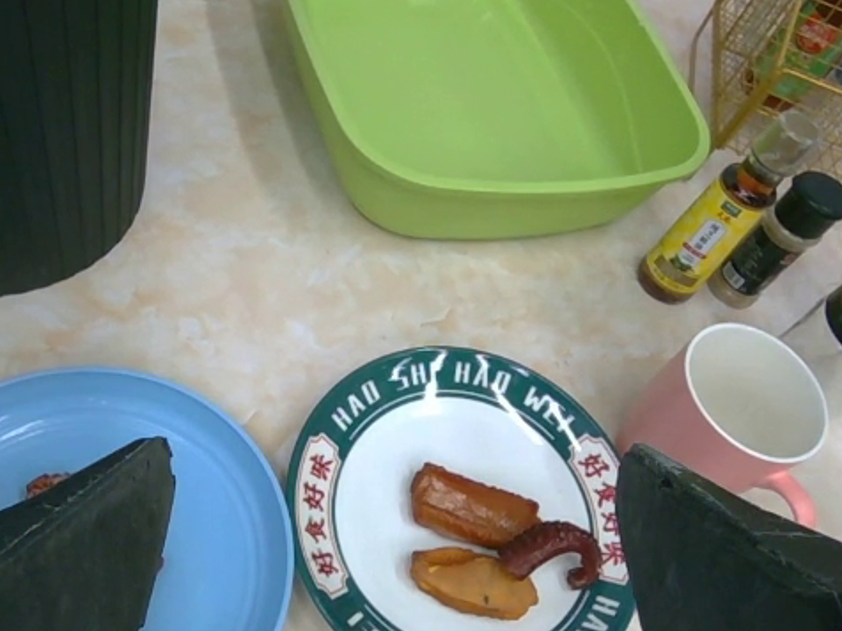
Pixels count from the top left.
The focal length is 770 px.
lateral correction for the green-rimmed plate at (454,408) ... 4.0 cm right.
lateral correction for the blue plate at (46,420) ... 17.4 cm left.
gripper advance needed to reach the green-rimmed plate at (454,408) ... 19.3 cm.
